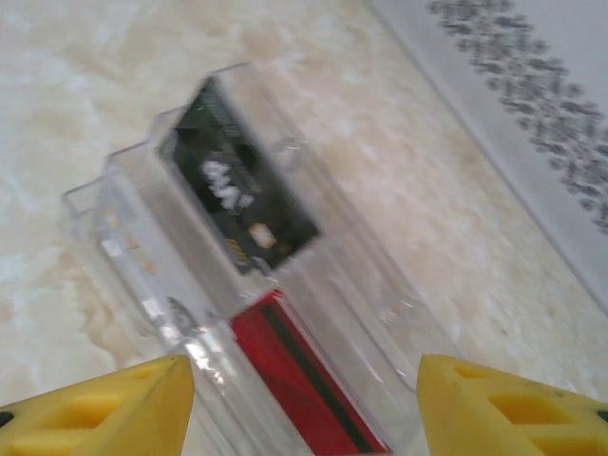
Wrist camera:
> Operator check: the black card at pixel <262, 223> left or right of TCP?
left
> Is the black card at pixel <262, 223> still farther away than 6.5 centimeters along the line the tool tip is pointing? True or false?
true
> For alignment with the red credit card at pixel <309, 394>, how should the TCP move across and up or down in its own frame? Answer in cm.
0.2 centimeters to the right; 7.3 centimeters down
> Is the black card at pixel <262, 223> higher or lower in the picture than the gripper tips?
higher
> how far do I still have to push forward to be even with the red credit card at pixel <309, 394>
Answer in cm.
~5.6 centimeters
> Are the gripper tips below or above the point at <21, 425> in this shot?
above
